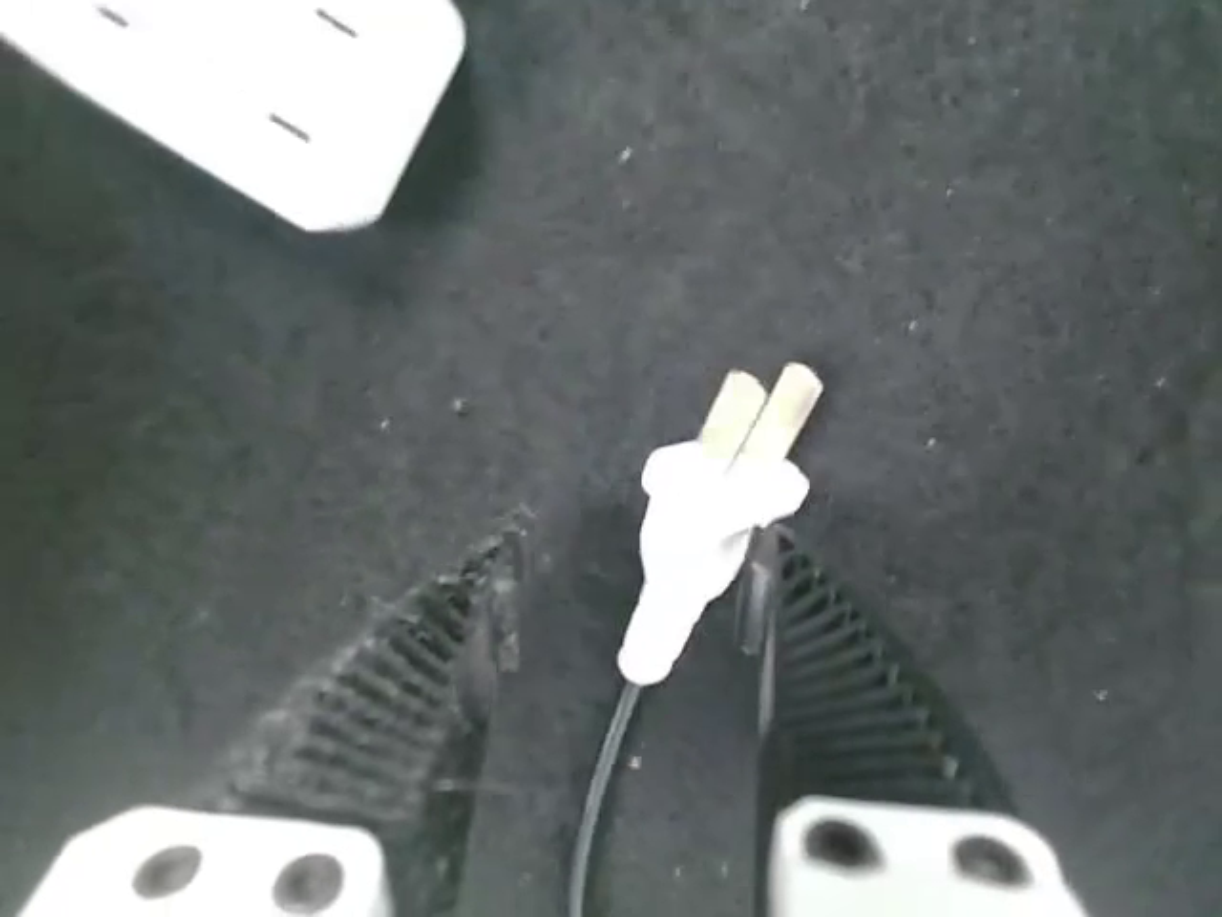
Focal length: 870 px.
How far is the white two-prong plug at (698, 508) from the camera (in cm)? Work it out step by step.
Physical size ≈ 1.8 cm
Edge pixels: (646, 468), (747, 547)
Apparent size = sqrt((747 - 646)^2 + (547 - 468)^2) = 128 px
Distance from the camera = focal length * physical size / apparent size = 870 * 1.8 / 128 = 12.2 cm
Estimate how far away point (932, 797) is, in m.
0.084
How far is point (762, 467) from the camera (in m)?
0.124
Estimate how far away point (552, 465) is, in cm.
12.7
